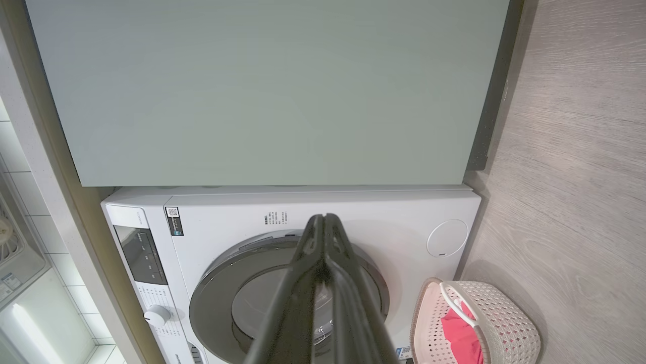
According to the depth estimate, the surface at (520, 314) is 505 millimeters from the camera.
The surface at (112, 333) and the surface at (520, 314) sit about 975 millimeters from each other.
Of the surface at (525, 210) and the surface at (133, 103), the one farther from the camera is the surface at (525, 210).
